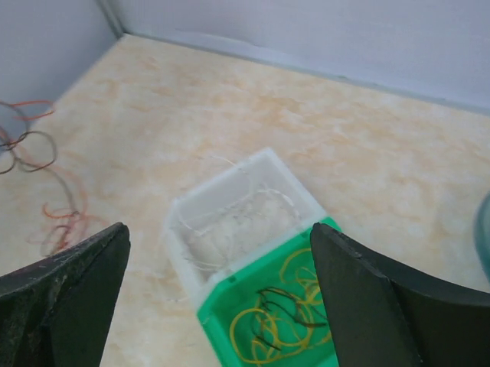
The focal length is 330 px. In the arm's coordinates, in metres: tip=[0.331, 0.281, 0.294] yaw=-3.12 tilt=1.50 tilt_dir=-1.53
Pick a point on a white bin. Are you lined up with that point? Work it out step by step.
White bin: at (253, 160)
Where the gripper would land if lowered straight down: (268, 344)
Error right in the picture ≈ 0.001 m
Error up in the picture ≈ 0.199 m
Picture right, in the arm's axes = (cos(yaw), sin(yaw)) = (cos(-3.12), sin(-3.12)) = (-1.000, -0.022)
Picture up, in the arm's axes = (-sin(yaw), cos(yaw)) = (0.022, -1.000)
Move = error right × picture right + error up × picture up = 0.001 × (-1.000, -0.022) + 0.199 × (0.022, -1.000) = (0.003, -0.199) m
New position = tip + move = (0.331, 0.281) + (0.003, -0.199) = (0.334, 0.082) m
Distance to move = √(0.003² + (-0.199)²) = 0.199 m
Lined up (within 0.02 m)? 0.199 ≥ 0.02, so no
